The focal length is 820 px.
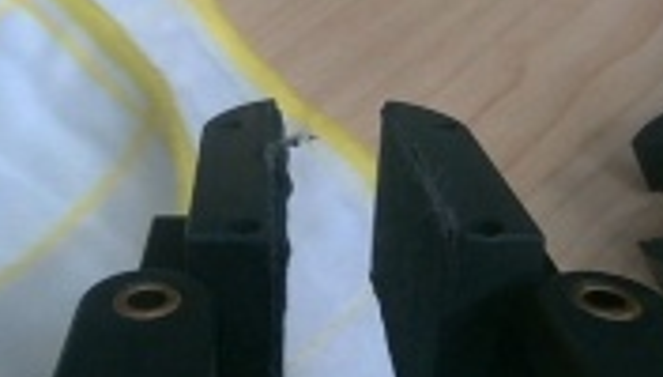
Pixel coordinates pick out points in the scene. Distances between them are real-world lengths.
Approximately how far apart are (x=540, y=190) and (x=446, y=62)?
44 mm

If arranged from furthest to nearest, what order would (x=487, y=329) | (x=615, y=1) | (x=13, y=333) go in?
1. (x=615, y=1)
2. (x=13, y=333)
3. (x=487, y=329)

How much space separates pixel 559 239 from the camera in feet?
0.691

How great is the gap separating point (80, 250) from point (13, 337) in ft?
0.076

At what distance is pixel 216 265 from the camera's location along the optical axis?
0.243 ft

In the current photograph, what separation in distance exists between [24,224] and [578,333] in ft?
0.444

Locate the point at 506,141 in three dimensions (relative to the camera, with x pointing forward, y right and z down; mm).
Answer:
(222, 46, -13)

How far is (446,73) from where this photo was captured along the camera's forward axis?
0.229m

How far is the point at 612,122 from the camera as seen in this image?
0.235 meters

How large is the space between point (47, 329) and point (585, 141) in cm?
14.9

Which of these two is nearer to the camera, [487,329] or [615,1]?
[487,329]

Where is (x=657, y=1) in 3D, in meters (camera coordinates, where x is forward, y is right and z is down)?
(0.268, 0.103, -0.060)

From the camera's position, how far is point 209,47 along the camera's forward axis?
208 millimetres

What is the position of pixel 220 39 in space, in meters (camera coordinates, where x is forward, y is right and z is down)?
(0.210, -0.029, -0.039)

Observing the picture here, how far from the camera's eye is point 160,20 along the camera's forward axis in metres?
0.209

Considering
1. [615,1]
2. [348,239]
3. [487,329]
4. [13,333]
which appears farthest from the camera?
[615,1]

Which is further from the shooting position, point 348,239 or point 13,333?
point 348,239

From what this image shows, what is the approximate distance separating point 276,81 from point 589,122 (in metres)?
0.089

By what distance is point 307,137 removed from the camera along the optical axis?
0.664ft

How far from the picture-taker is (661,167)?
21.0 cm

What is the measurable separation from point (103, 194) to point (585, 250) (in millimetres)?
119

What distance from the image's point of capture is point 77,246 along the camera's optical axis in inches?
6.85
